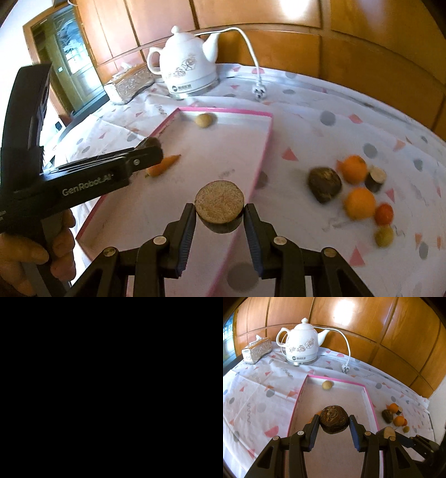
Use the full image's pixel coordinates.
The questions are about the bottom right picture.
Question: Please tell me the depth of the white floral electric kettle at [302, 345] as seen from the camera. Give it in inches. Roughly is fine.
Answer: approx. 10 inches

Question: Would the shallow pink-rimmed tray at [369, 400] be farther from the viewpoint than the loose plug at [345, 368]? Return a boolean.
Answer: false

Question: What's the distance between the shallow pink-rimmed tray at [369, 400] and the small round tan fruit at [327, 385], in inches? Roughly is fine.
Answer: approx. 5 inches

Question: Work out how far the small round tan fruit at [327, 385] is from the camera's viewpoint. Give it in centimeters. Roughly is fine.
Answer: approx. 24 centimeters

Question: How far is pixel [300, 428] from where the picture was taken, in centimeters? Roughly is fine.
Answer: approx. 16 centimeters

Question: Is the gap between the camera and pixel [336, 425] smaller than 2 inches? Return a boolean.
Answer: false

